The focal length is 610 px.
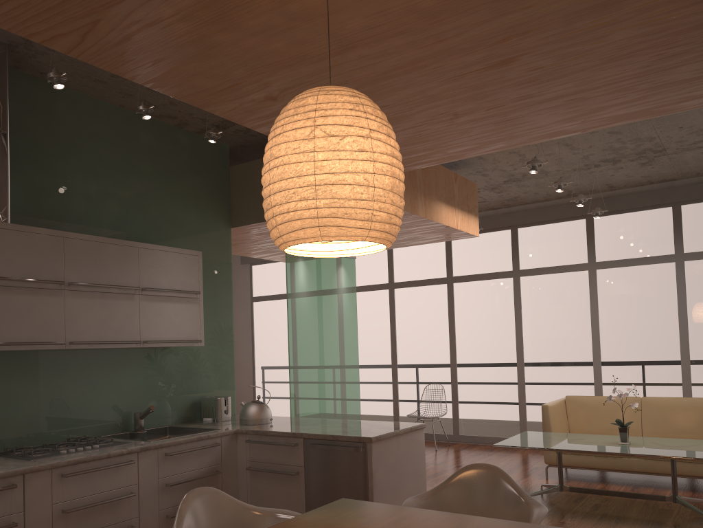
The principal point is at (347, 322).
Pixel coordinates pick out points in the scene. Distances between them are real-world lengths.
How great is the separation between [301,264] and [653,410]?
4.07m

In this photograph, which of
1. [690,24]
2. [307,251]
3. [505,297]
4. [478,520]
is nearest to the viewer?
[307,251]

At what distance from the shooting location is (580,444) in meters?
5.32

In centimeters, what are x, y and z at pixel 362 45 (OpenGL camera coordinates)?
(7, 121, -264)

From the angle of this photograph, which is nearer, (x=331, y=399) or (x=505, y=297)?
(x=331, y=399)

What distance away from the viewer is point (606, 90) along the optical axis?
3216mm

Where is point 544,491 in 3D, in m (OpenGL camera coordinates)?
(1.80, -1.54, -5.53)

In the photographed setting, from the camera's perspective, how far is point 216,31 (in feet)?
8.18

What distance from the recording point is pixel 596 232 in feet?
26.2

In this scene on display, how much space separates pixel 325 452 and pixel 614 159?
468 cm

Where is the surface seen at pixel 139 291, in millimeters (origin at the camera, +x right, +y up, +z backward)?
(-1468, 220, -4289)

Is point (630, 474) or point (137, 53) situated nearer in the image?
point (137, 53)

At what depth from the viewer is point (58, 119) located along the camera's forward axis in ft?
14.0

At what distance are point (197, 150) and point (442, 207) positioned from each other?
2.31 meters

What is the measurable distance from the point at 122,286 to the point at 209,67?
1.84 m

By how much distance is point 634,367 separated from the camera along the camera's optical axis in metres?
7.72

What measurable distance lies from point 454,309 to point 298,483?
5433mm

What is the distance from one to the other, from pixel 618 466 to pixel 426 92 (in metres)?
4.56

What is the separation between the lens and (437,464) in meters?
7.50

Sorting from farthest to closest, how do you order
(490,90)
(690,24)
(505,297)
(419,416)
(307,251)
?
1. (419,416)
2. (505,297)
3. (490,90)
4. (690,24)
5. (307,251)

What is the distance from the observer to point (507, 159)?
21.0 feet

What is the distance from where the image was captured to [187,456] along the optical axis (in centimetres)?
416

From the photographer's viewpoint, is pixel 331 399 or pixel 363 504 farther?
pixel 331 399
